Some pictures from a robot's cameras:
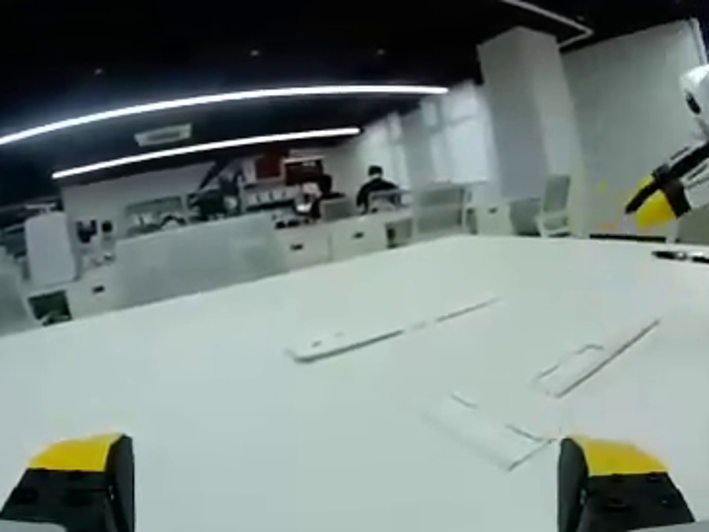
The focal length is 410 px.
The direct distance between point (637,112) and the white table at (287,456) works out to 4.77 metres.
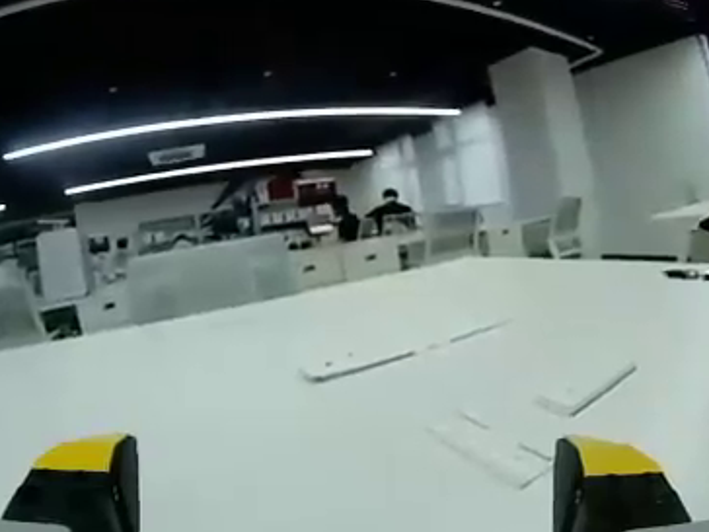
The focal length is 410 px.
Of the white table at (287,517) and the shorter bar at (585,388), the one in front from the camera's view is the white table.
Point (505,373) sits 0.36 metres from the camera.
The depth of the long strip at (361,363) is 0.46 metres.
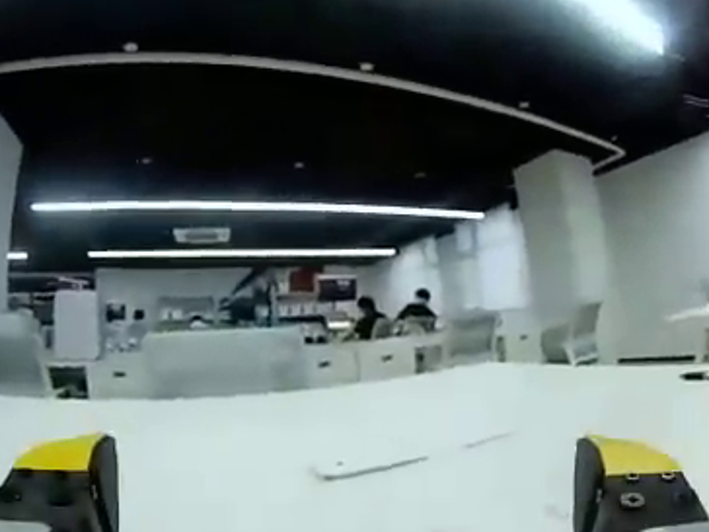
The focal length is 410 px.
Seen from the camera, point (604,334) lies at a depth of 3.81 metres.
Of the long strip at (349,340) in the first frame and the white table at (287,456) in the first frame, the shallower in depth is the white table.
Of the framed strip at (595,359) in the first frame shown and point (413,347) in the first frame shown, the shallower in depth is the framed strip at (595,359) in the first frame shown.
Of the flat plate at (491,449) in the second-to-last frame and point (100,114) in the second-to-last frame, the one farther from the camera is point (100,114) in the second-to-last frame.
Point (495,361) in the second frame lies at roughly 0.40 metres from the camera.
